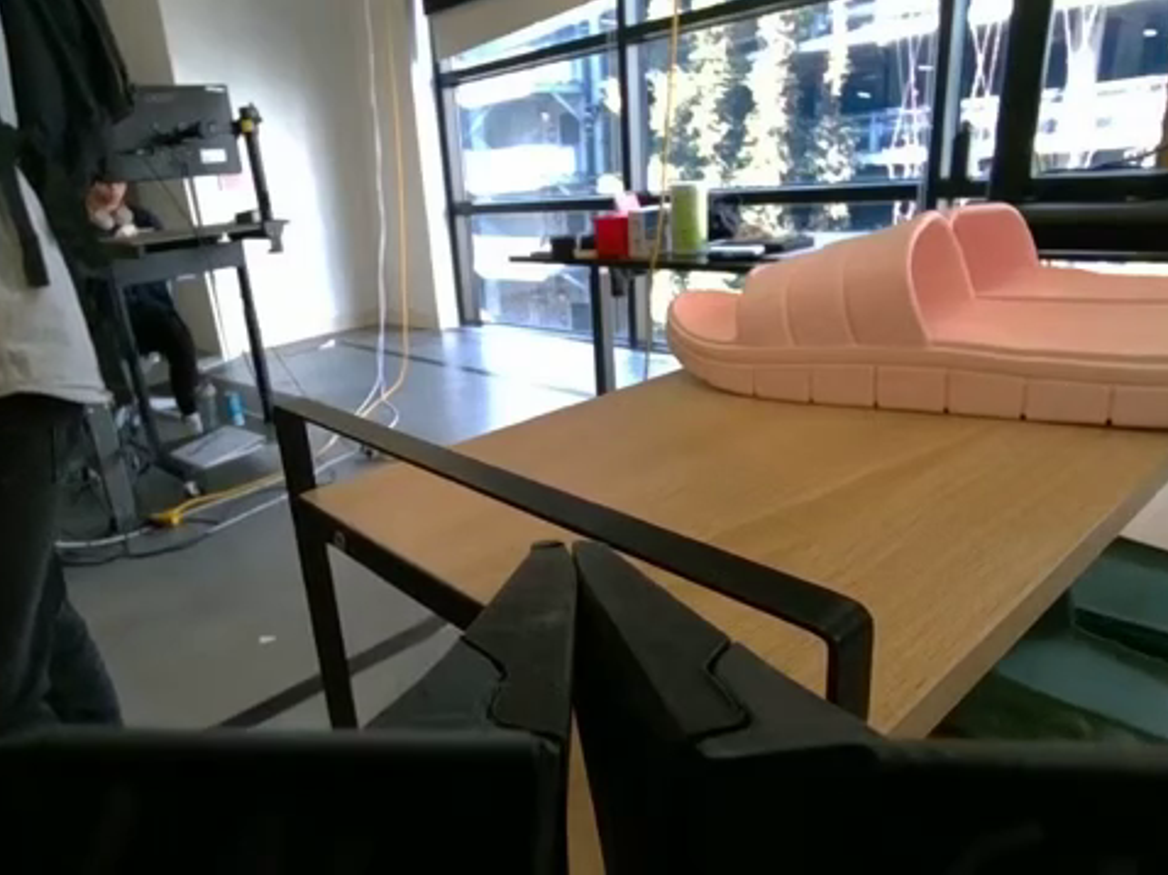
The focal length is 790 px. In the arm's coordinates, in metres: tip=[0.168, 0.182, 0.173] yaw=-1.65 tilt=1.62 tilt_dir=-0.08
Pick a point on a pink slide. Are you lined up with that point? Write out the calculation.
Pink slide: pixel (981, 306)
Where the gripper would land if lowered vertically: (584, 843)
Error right in the image ≈ 0.187 m
Error up in the image ≈ 0.226 m
Image right, in the arm's axes = (cos(yaw), sin(yaw)) = (cos(-1.65), sin(-1.65)) = (-0.079, -0.997)
Image up, in the arm's axes = (-sin(yaw), cos(yaw)) = (0.997, -0.079)
Move = error right × image right + error up × image up = 0.187 × (-0.079, -0.997) + 0.226 × (0.997, -0.079) = (0.211, -0.204) m
New position = tip + move = (0.168, 0.182) + (0.211, -0.204) = (0.379, -0.022) m
Distance to move = √(0.211² + (-0.204)²) = 0.293 m
Lined up (within 0.02 m)? 0.293 ≥ 0.02, so no
